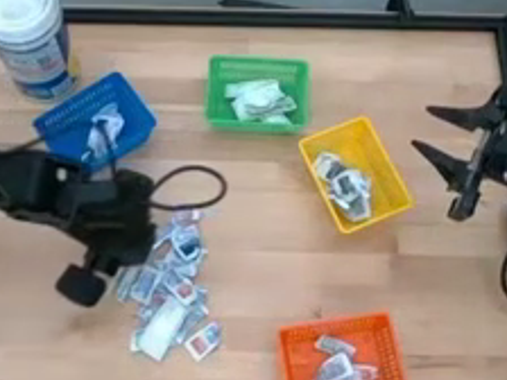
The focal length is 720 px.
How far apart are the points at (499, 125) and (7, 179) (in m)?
0.601
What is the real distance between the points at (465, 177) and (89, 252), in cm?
48.9
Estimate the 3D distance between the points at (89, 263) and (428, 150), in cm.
45.9
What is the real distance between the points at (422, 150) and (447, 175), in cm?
4.6
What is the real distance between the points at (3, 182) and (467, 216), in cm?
53.9
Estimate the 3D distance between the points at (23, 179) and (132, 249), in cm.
17.5
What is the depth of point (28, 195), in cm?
79.2
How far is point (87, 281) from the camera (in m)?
0.922
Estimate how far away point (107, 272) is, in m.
0.949
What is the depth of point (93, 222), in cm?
84.4
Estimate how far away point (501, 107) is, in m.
0.905
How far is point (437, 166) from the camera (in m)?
0.920
